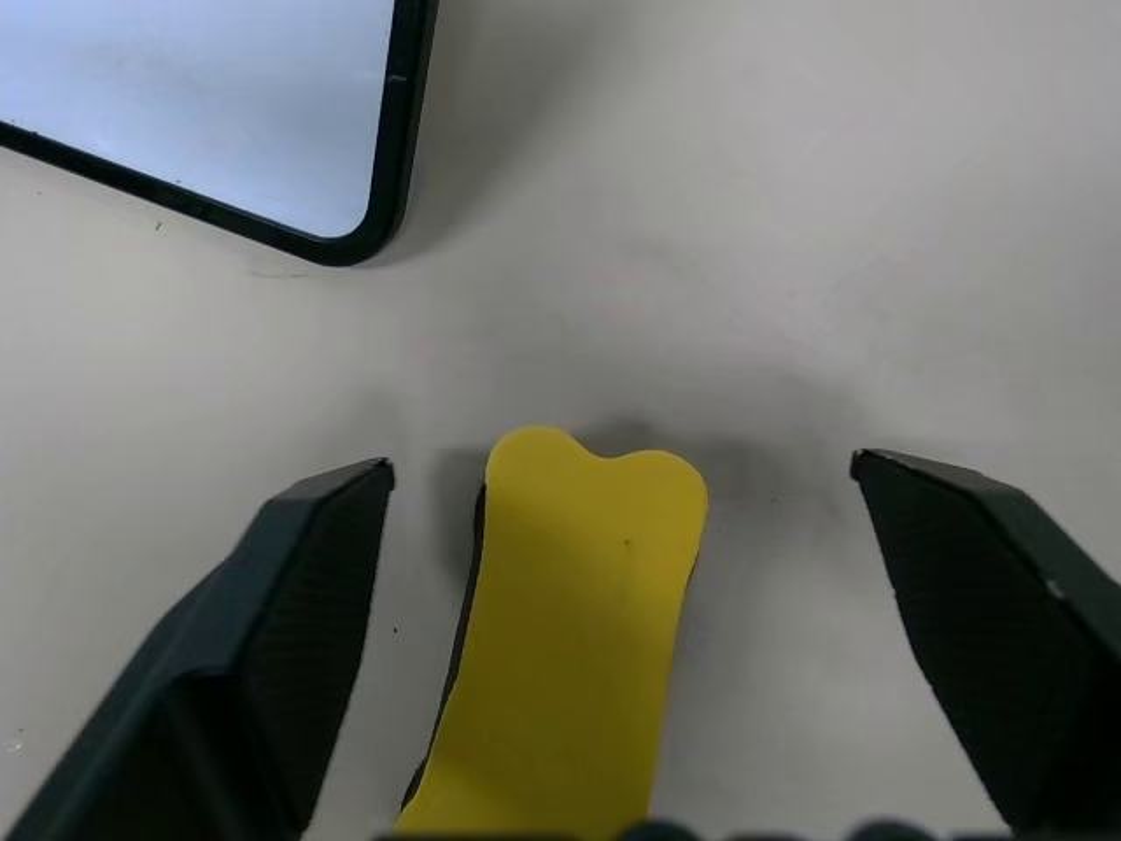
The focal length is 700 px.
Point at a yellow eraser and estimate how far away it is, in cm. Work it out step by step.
Location: (578, 615)
Opposite edges: (460, 629), (669, 672)
Size in pixels = √((669 - 460)² + (672 - 629)²) = 213 px
Physical size ≈ 3.0 cm
Depth = focal length · physical size / size in pixels = 700 · 3.0 / 213 = 9.9 cm
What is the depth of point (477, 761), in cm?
8.9
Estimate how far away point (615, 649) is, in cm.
9.6
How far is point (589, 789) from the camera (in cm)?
9.1
